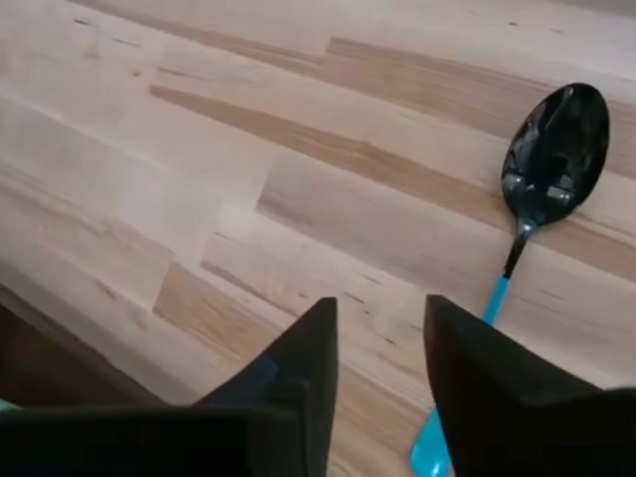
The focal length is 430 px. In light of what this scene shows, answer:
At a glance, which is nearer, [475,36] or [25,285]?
[475,36]

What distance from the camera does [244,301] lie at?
0.878 ft

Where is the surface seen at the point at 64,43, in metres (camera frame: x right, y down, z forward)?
(-0.196, -0.151, 0.336)

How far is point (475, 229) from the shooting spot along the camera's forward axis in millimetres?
221

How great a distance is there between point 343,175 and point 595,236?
0.134 m

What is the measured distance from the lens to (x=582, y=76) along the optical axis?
206mm

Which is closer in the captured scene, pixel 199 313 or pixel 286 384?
pixel 286 384

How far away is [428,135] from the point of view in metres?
0.232

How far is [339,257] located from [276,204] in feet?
0.171

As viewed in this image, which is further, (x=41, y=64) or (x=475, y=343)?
(x=41, y=64)

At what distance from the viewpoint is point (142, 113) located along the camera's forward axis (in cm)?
30.4

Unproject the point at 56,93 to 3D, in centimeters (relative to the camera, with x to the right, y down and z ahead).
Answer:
(-20.1, -11.2, 33.6)

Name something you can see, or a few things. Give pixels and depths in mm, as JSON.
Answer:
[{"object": "spoon", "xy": [542, 174], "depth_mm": 194}]

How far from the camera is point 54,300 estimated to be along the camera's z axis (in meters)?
0.325

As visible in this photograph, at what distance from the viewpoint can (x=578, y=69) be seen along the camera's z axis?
0.207 meters

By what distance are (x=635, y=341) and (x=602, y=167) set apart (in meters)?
0.083

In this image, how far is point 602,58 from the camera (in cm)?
20.3

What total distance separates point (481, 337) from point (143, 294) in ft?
0.868
